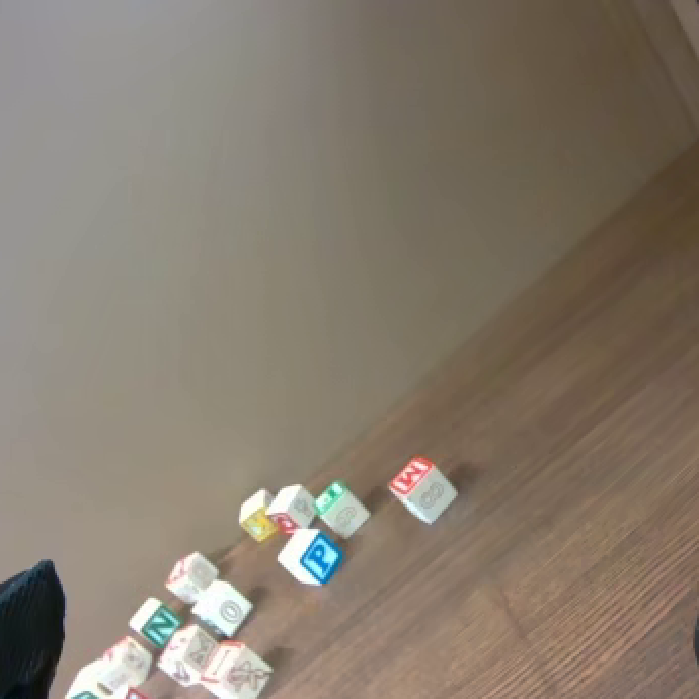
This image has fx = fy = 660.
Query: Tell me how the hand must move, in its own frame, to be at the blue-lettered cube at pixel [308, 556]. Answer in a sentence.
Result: Measured from the fingertips in the gripper's own frame, the blue-lettered cube at pixel [308, 556] lies 5.5 cm to the left, 26.2 cm down and 31.2 cm forward.
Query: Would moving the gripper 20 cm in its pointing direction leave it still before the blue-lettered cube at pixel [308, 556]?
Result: yep
